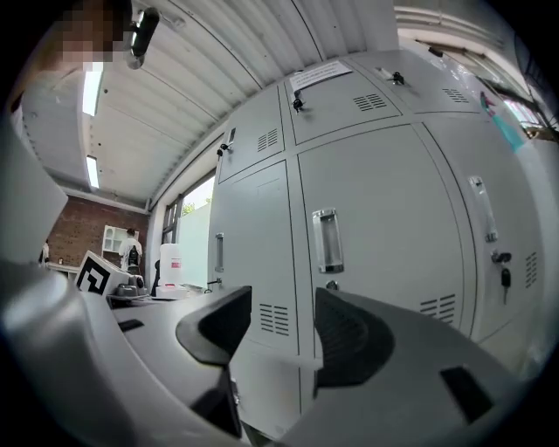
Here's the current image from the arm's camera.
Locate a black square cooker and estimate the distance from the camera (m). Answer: No black square cooker in view, so I can't say.
I'm checking: point (291, 168) further than 0.5 meters from the camera? Return a boolean. Answer: False
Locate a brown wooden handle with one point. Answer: This photo doesn't show any brown wooden handle.
